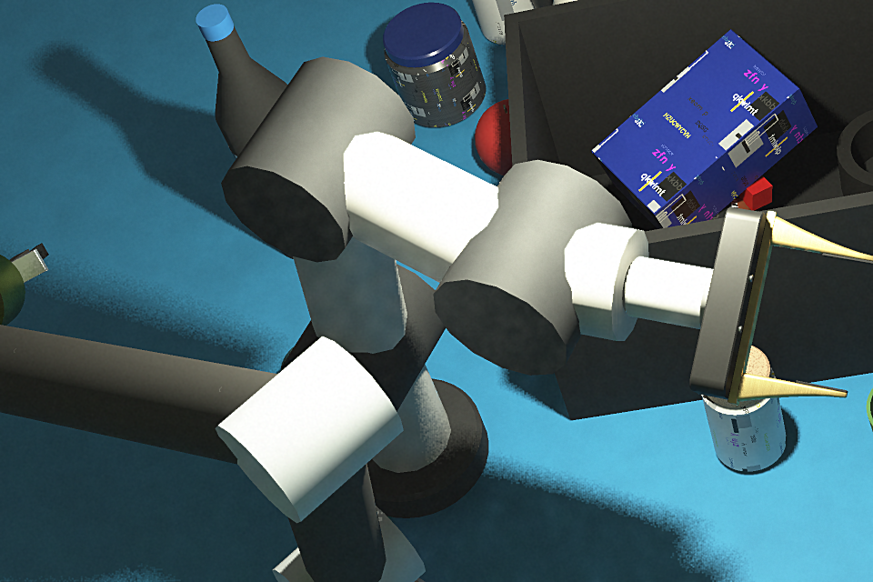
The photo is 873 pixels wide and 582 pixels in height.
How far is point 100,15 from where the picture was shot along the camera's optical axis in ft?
7.113

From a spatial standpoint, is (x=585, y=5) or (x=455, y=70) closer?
(x=585, y=5)

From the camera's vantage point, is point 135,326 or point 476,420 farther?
point 135,326

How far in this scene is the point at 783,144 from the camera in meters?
1.601

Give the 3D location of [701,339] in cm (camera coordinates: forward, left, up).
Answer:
(118.6, -17.2, -3.2)

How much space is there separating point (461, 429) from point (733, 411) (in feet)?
0.837

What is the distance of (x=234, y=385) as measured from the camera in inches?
46.64

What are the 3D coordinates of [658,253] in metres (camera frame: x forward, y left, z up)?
(1.456, -0.177, 0.030)

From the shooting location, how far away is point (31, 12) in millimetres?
2205

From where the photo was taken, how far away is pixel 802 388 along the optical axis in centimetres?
117.4

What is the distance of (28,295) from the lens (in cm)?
190.3

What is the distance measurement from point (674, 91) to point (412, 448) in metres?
0.390

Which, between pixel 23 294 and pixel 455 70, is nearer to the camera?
pixel 23 294

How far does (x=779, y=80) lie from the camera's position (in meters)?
1.572

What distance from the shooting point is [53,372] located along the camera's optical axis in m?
1.273

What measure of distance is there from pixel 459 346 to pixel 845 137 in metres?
0.407

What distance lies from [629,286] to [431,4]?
29.02 inches
